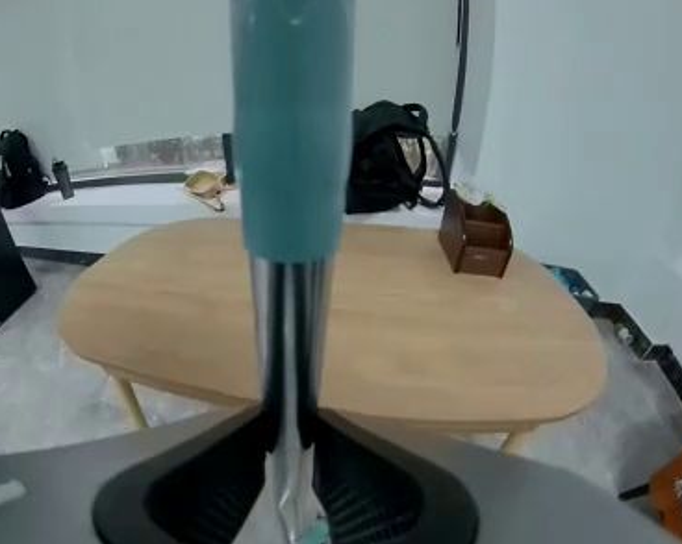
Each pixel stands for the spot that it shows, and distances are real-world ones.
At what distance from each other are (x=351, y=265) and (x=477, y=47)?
0.883 meters

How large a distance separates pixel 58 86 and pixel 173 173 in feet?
2.750

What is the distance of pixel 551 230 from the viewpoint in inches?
36.57

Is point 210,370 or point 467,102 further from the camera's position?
point 467,102

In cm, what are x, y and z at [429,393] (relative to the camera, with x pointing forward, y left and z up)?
(30.7, -10.4, -13.8)

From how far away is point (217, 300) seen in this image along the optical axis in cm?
41.3

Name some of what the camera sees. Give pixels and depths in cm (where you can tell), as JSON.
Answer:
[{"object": "brown box", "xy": [477, 237], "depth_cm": 52.4}, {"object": "table", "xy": [399, 333], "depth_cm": 38.5}, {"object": "broom", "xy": [291, 30]}]

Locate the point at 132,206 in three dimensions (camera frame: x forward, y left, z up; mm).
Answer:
(994, 899, 296)

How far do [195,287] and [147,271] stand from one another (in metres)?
0.137

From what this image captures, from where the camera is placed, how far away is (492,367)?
1.122ft

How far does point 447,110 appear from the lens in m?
0.974

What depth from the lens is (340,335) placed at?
1.229ft

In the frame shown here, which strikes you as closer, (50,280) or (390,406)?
(390,406)

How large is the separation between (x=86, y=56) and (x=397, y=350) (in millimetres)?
1716

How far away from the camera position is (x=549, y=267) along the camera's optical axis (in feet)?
3.066

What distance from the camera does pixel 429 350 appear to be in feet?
1.188

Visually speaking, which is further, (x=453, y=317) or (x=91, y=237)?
(x=91, y=237)

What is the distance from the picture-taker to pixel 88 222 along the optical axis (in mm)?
1051
